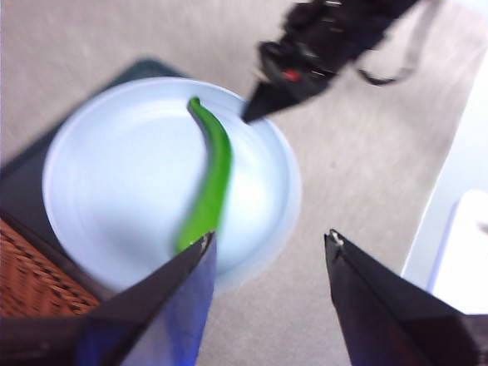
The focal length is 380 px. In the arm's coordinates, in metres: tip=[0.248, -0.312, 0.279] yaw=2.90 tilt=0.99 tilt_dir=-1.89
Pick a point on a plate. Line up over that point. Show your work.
Plate: at (125, 167)
Going straight down, the gripper lands at: (236, 365)
Error right in the picture ≈ -0.115 m
Error up in the picture ≈ 0.151 m
Picture right, in the arm's axes = (cos(yaw), sin(yaw)) = (cos(2.90), sin(2.90)) = (-0.971, 0.239)
Picture up, in the arm's axes = (-sin(yaw), cos(yaw)) = (-0.239, -0.971)
Move = error right · picture right + error up · picture up = -0.115 · (-0.971, 0.239) + 0.151 · (-0.239, -0.971) = (0.076, -0.174) m
New position = tip + move = (0.248, -0.312) + (0.076, -0.174) = (0.324, -0.486) m
Distance to move = √(0.076² + (-0.174)²) = 0.190 m
Lined up before the move (within 0.02 m)? 0.190 ≥ 0.02, so no
